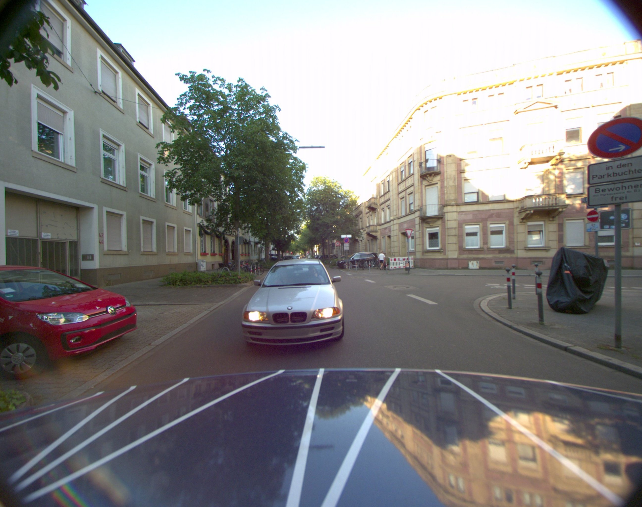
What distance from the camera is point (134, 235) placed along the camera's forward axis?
12.8 metres

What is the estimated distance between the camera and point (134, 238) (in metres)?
12.8

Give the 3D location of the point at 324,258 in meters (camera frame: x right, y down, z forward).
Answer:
(0.38, 0.51, 44.06)

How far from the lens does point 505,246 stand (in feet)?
55.7

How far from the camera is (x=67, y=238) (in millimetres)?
9711

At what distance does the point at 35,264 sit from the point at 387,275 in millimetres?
17924

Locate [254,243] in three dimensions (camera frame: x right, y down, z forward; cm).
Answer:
(-1407, -255, 4688)

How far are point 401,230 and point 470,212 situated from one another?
268 inches

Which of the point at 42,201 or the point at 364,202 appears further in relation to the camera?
the point at 364,202

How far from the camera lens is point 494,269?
17.0 meters

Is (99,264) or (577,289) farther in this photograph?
(99,264)

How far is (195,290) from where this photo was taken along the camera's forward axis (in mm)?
10910

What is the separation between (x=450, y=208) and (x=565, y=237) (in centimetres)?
761

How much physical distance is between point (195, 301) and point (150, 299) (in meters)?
1.97

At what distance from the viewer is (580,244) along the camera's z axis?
1572 cm

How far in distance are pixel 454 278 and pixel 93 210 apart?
1947 cm

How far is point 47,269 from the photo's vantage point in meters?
8.89

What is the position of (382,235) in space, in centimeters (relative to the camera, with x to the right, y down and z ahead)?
(762, -254, 2844)

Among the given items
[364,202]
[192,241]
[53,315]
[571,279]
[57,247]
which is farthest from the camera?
[364,202]

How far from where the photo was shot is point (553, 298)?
5.43 m

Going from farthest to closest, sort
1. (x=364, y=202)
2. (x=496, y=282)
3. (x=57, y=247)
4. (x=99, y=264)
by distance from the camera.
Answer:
(x=364, y=202)
(x=496, y=282)
(x=99, y=264)
(x=57, y=247)

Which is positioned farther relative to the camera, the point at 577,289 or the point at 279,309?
the point at 577,289

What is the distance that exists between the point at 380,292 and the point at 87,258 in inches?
518
